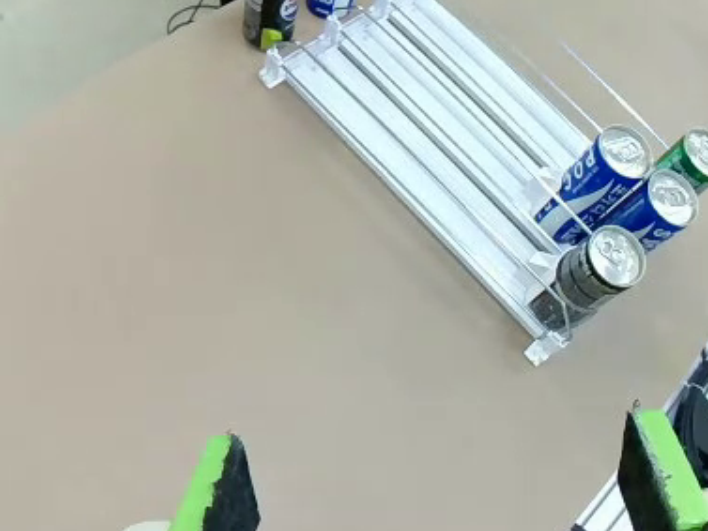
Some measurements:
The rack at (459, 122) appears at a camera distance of 0.672 meters.
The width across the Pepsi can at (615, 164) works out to 0.050 meters.
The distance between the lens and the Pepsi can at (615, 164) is 0.527 meters.
